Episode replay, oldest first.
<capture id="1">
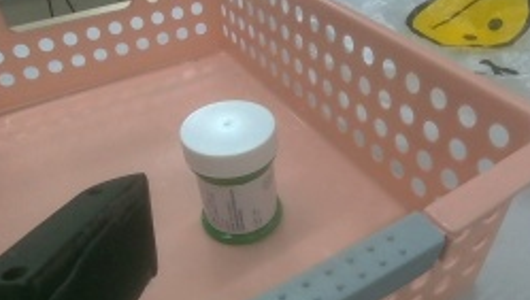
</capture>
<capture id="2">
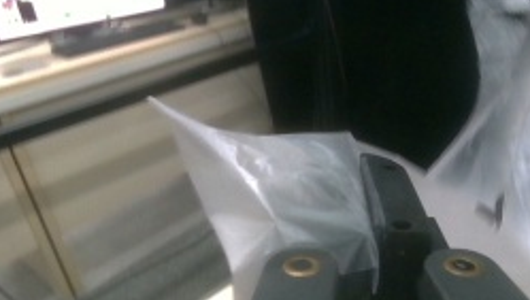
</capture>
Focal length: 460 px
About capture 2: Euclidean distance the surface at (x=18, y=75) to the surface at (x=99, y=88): 20.9 cm.
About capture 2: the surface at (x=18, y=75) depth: 136.9 cm.
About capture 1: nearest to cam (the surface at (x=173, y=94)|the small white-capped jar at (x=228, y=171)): The small white-capped jar at (x=228, y=171).
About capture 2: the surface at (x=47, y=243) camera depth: 148.5 cm.
